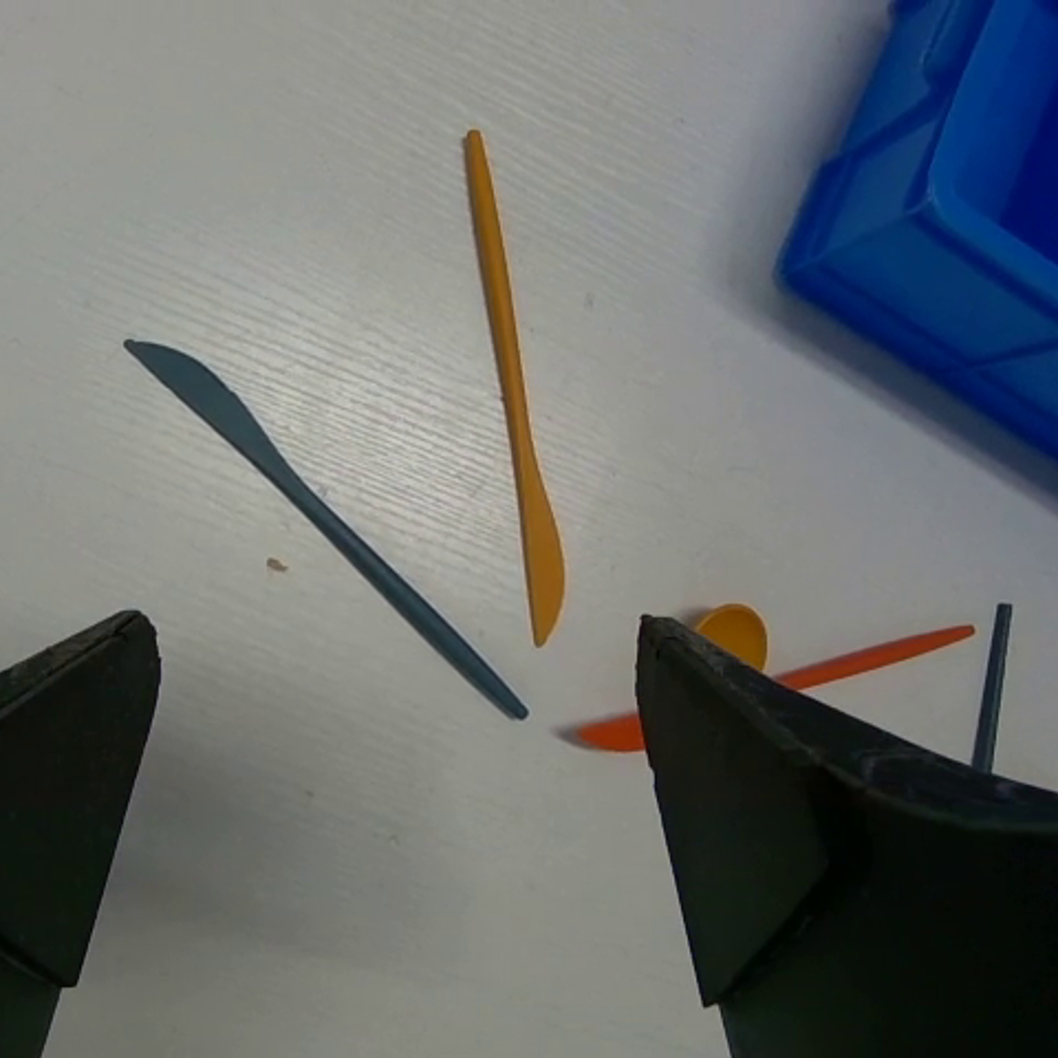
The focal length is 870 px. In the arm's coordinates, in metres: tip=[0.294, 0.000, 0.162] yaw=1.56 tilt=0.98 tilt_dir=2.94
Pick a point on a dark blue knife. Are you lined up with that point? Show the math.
Dark blue knife: pixel (320, 527)
Spot straight below the gripper: (288, 616)
Error right in the picture ≈ 0.011 m
Error up in the picture ≈ 0.031 m
Picture right, in the arm's axes = (cos(yaw), sin(yaw)) = (cos(1.56), sin(1.56)) = (0.011, 1.000)
Picture up, in the arm's axes = (-sin(yaw), cos(yaw)) = (-1.000, 0.011)
Move = error right * picture right + error up * picture up = 0.011 * (0.011, 1.000) + 0.031 * (-1.000, 0.011) = (-0.031, 0.011) m
Goal = tip + move = (0.294, 0.000) + (-0.031, 0.011) = (0.263, 0.011) m
Length of the move = sqrt((-0.031)^2 + 0.011^2) = 0.033 m
Lined up (within 0.02 m)? 0.033 >= 0.02, so no
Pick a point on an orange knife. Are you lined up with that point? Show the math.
Orange knife: pixel (512, 386)
Spot straight below the gripper: (288, 616)
Error right in the picture ≈ 0.079 m
Error up in the picture ≈ 0.084 m
Picture right, in the arm's axes = (cos(yaw), sin(yaw)) = (cos(1.56), sin(1.56)) = (0.011, 1.000)
Picture up, in the arm's axes = (-sin(yaw), cos(yaw)) = (-1.000, 0.011)
Move = error right * picture right + error up * picture up = 0.079 * (0.011, 1.000) + 0.084 * (-1.000, 0.011) = (-0.083, 0.080) m
Goal = tip + move = (0.294, 0.000) + (-0.083, 0.080) = (0.211, 0.080) m
Length of the move = sqrt((-0.083)^2 + 0.080^2) = 0.115 m
Lined up (within 0.02 m)? 0.115 >= 0.02, so no
